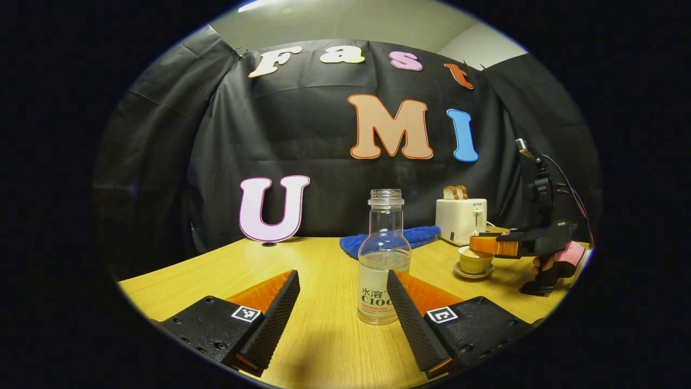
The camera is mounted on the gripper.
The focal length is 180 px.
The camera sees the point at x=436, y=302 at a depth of 8.3 cm.
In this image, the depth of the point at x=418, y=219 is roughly 68.2 cm.
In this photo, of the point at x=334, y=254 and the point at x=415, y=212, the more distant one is the point at x=415, y=212.
